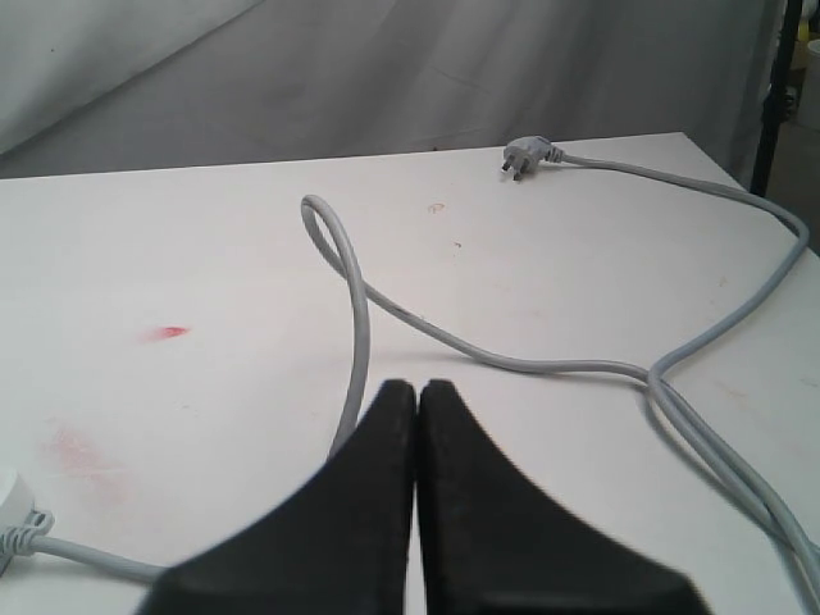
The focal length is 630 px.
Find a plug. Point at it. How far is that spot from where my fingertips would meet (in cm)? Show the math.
Where the fingertips would meet: pixel (416, 456), depth ≈ 12.0 cm
Plug: pixel (525, 153), depth ≈ 60.4 cm
Ahead = object depth − fingertip depth = 60.4 − 12.0 = 48.4 cm
Right of the fingertips ≈ 11.1 cm
Down from the fingertips ≈ -15.4 cm
Distance = √(ahead² + right² + down²) = √(48.4² + 11.1² + (-15.4)²) = 52.0 cm
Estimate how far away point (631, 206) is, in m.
0.559
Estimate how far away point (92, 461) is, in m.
0.350
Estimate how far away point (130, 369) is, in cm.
41.2
